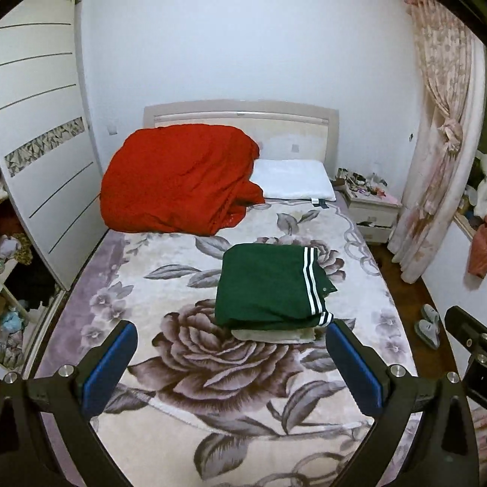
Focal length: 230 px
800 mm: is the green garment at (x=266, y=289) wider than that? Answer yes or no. no
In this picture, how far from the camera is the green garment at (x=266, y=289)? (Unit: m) Looks like 0.621 m.
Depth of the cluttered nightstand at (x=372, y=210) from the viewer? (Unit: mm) 1340 mm, roughly.
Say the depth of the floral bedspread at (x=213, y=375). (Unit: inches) Depth: 23.0 in.
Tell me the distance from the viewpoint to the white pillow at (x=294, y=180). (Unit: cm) That's 126.2 cm.
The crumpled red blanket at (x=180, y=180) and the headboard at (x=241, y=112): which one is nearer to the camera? The crumpled red blanket is closest.
